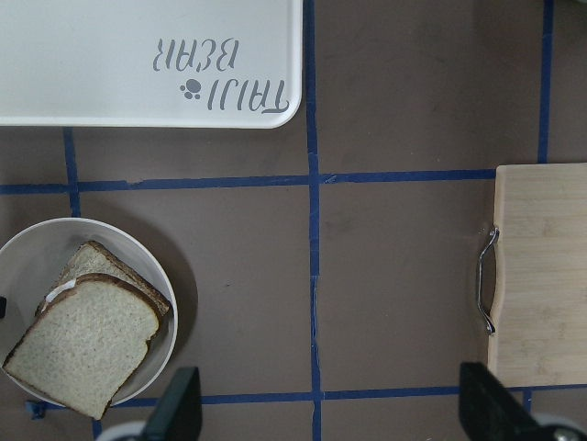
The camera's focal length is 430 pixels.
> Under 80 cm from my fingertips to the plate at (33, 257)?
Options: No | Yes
Yes
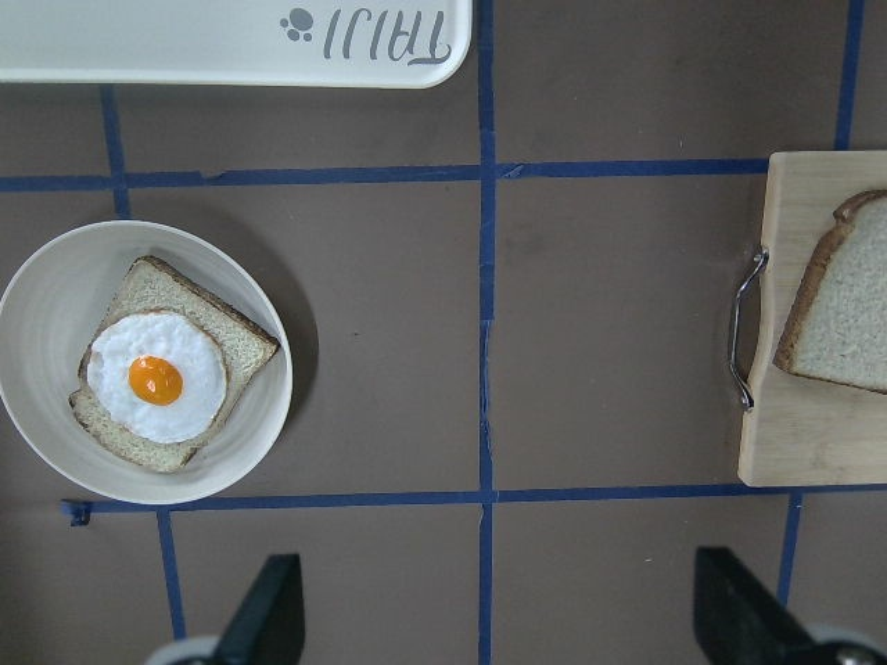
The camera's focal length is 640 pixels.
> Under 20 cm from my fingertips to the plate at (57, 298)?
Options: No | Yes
No
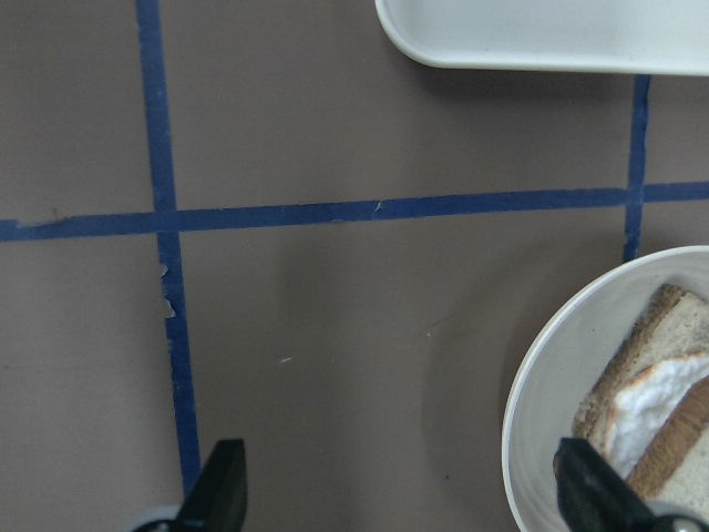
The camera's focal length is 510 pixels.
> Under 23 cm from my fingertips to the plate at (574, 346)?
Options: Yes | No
Yes
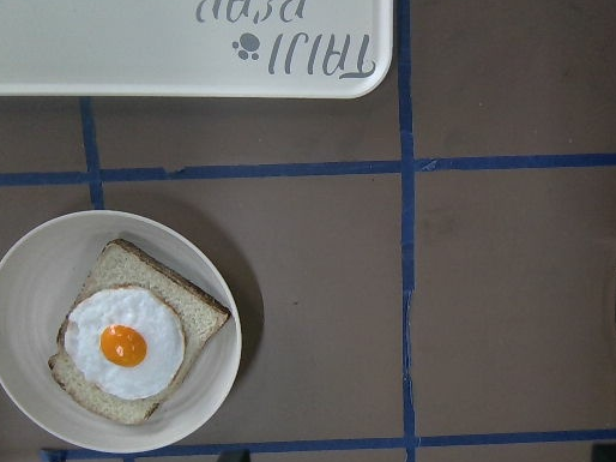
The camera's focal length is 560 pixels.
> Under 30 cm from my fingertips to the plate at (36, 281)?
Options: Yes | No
No
